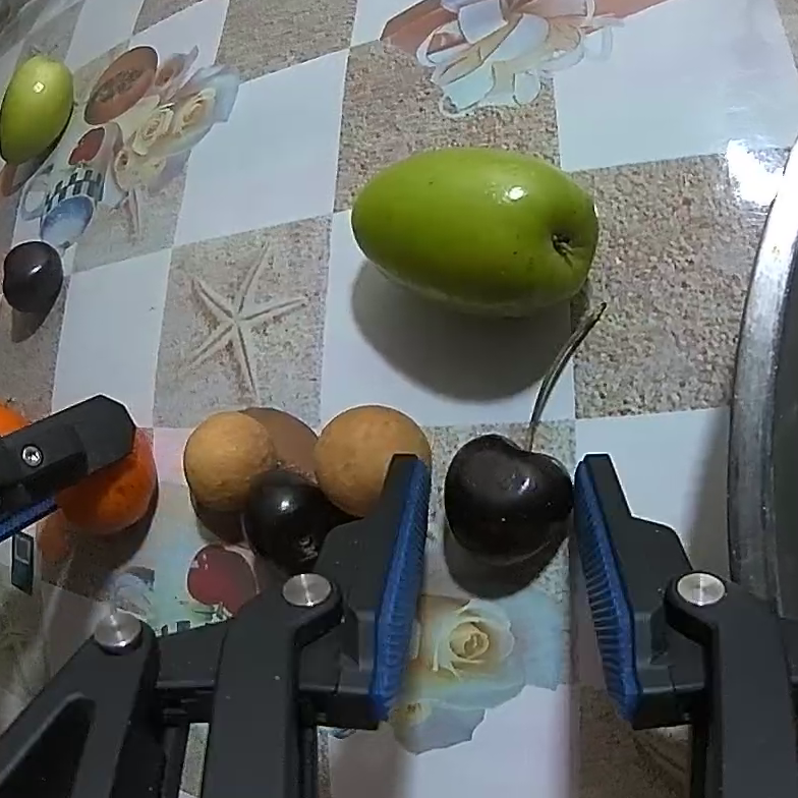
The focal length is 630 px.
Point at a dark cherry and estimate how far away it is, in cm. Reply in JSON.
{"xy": [508, 497], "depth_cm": 12.2}
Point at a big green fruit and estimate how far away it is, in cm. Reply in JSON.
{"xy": [474, 232], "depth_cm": 12.3}
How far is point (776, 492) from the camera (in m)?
0.095
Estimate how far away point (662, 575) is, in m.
0.082
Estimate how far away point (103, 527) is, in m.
0.150
